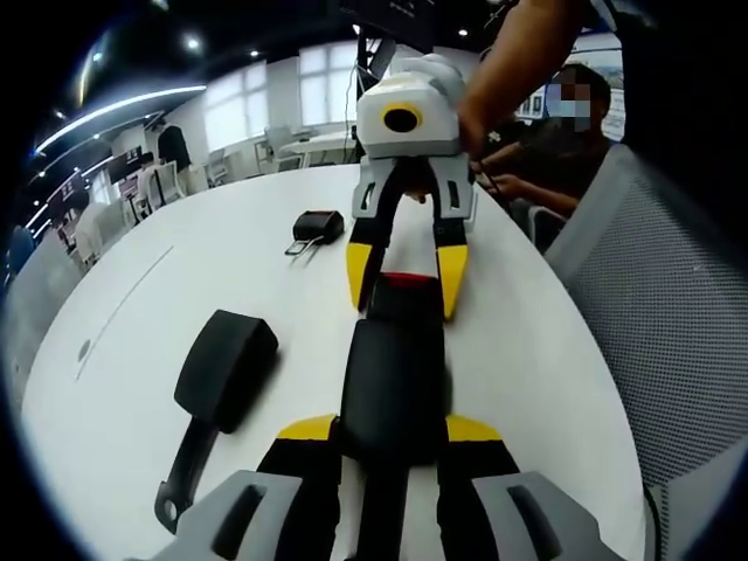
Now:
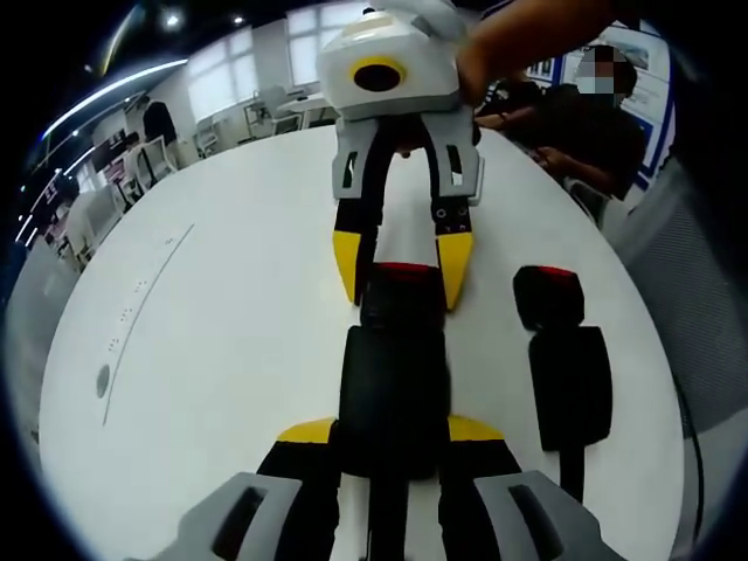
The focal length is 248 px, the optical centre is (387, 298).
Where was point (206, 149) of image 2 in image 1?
[216, 180]
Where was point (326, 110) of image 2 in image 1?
[328, 153]
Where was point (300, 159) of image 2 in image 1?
[266, 196]
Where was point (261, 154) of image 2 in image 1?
[242, 191]
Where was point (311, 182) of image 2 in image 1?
[262, 215]
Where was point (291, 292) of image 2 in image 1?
[210, 292]
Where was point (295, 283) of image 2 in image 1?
[214, 286]
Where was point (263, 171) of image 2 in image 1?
[236, 205]
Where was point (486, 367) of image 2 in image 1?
[314, 355]
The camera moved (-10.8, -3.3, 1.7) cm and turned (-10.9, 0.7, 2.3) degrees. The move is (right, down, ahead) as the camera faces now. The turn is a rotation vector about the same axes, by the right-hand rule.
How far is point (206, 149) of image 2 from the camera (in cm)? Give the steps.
Same point in image 1: (216, 180)
Lens distortion: too large to triangulate
Estimated depth ~ 253.1 cm
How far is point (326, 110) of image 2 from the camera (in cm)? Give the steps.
Same point in image 1: (328, 153)
Lens distortion: too large to triangulate
Estimated depth ~ 176.3 cm
